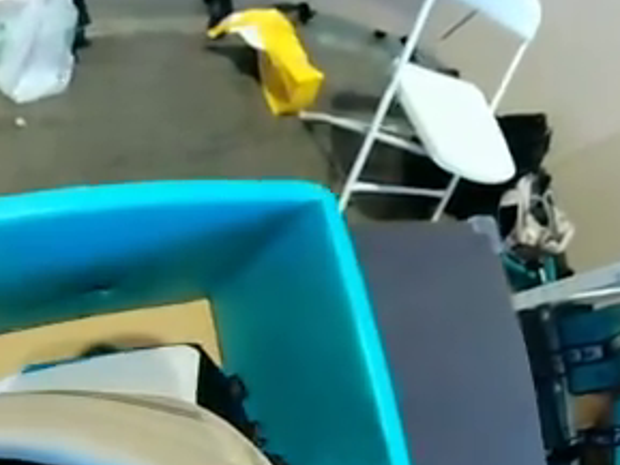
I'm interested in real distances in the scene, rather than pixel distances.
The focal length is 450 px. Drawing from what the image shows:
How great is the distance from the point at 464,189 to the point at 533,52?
2.491ft

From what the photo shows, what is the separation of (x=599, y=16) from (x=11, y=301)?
1.964m

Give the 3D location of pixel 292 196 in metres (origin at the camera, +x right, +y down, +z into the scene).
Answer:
(-0.006, -0.013, 0.160)

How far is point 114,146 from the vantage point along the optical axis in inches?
44.27

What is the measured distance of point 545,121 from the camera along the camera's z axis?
1.444 m

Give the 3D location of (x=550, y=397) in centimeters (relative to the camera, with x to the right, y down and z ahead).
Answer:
(72.7, 45.1, 114.7)

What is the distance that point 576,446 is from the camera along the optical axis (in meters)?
1.049

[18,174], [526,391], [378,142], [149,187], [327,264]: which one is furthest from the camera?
[378,142]

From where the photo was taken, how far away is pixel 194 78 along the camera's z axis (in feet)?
4.438

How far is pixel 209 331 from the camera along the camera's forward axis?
0.261m

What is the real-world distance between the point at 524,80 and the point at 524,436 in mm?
1820

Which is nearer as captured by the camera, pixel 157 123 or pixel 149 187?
pixel 149 187

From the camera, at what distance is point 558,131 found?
6.110 feet

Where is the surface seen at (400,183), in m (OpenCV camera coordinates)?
(0.312, -0.180, 1.567)

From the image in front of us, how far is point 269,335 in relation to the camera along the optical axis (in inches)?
8.06

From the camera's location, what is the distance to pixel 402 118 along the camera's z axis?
1710 mm

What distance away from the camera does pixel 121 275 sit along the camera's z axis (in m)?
0.183

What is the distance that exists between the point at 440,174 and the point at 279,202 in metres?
1.501

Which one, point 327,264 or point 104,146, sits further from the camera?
point 104,146

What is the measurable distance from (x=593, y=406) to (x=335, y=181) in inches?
41.43

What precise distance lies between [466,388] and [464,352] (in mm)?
33

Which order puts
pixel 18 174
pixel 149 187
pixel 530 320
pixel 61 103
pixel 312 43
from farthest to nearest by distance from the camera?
pixel 312 43
pixel 530 320
pixel 61 103
pixel 18 174
pixel 149 187

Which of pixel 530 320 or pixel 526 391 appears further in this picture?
pixel 530 320
